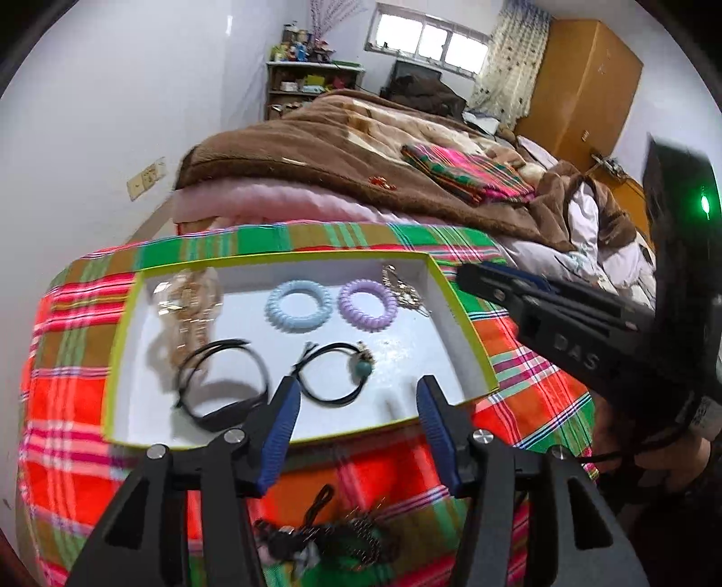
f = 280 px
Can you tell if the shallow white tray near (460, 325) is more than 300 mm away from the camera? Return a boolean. False
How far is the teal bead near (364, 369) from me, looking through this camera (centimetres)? 19.8 cm.
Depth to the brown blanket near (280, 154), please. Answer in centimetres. 40.2 cm.
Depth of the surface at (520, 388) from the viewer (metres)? 0.222 m.
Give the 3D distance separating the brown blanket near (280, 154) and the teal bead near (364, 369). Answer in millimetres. 391 mm.
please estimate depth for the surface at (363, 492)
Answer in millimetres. 152 mm.
